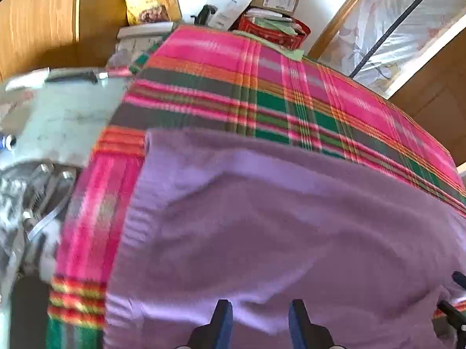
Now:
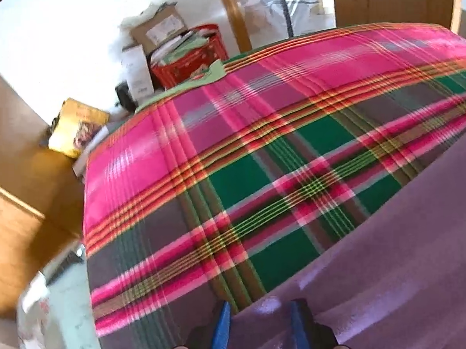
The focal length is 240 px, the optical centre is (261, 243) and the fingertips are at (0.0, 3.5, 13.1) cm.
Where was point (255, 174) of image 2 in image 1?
[281, 107]
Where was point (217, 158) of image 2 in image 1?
[266, 87]
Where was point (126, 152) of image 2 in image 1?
[215, 44]
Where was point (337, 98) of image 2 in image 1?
[344, 117]
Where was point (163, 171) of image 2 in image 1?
[232, 68]
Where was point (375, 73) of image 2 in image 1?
[375, 127]
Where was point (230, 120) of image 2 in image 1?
[284, 80]
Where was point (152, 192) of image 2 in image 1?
[220, 71]
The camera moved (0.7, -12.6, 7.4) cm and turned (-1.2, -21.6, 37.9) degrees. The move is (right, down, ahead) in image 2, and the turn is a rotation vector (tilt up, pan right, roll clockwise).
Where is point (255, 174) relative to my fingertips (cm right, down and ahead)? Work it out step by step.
In image 1: (281, 107)
Lens distortion: too large to triangulate
Depth by eye ≈ 16.6 cm
Right of the camera ≈ -0.5 cm
Down from the camera ≈ -5.0 cm
Offset = (right, down, depth) - fingertips = (-0.5, -5.0, 16.6) - (0.0, 3.5, 13.1) = (-0.5, -8.5, 3.5) cm
Is that point where the fingertips would close? no
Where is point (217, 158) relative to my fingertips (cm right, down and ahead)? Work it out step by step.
In image 1: (266, 87)
Lens distortion: too large to triangulate
Depth by eye ≈ 18.0 cm
Right of the camera ≈ -3.5 cm
Down from the camera ≈ -6.8 cm
Offset = (right, down, depth) - fingertips = (-3.5, -6.8, 18.0) - (0.0, 3.5, 13.1) = (-3.5, -10.3, 4.9) cm
Is that point where the fingertips would close? no
